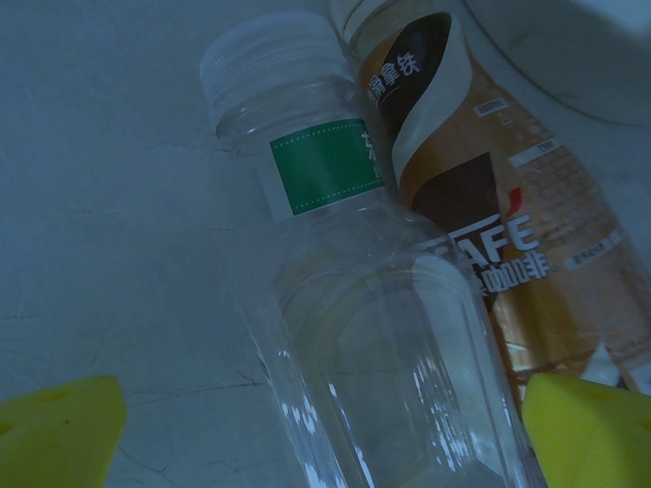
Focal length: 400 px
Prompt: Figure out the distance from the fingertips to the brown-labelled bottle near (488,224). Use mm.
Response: about 63mm

